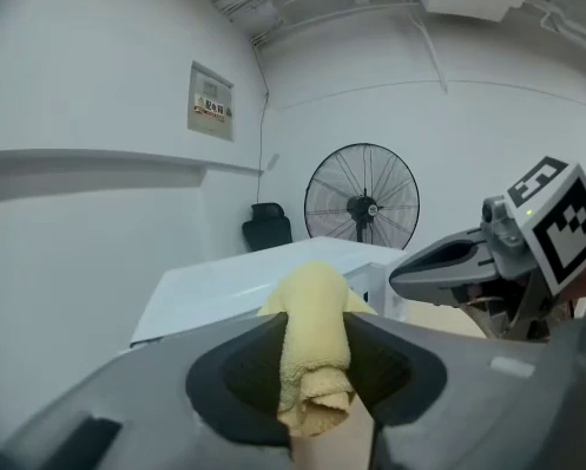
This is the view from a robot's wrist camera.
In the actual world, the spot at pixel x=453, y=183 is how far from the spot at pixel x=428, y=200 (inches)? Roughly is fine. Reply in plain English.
Straight-line distance, the spot at pixel x=453, y=183 to the spot at pixel x=428, y=200: 11 inches.
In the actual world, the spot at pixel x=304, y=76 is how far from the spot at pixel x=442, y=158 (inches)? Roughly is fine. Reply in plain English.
Straight-line distance, the spot at pixel x=304, y=76 to the spot at pixel x=442, y=158: 62 inches.
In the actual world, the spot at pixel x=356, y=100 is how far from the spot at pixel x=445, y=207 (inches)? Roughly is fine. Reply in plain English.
Straight-line distance, the spot at pixel x=356, y=100 to the spot at pixel x=445, y=207: 50 inches.
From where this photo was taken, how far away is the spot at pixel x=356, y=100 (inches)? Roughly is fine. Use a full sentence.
From the viewpoint of this photo, the spot at pixel x=356, y=100 is 53 inches away.
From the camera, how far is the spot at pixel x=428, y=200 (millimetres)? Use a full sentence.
The spot at pixel x=428, y=200 sits 1272 millimetres from the camera.
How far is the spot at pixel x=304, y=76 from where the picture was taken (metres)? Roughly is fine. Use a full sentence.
Seen from the camera, the spot at pixel x=304, y=76 lies at a depth of 1.46 metres.
